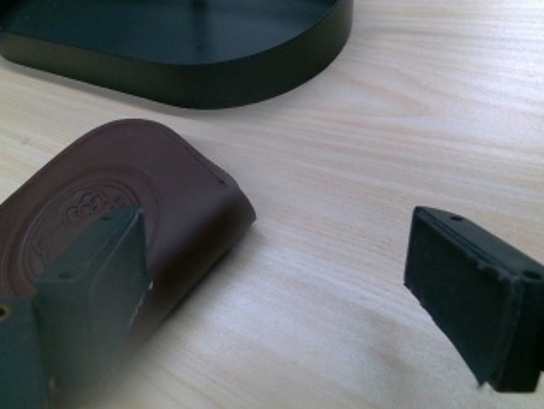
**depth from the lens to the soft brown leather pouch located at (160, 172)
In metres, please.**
0.15 metres.

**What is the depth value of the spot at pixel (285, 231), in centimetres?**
Depth: 16 centimetres.

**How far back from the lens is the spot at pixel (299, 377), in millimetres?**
Looks like 128 millimetres.

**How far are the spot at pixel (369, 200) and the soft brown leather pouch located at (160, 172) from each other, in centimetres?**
roughly 9 centimetres

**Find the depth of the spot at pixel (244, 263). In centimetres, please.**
It's 15 centimetres away.

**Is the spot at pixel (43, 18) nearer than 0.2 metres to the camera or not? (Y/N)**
N.

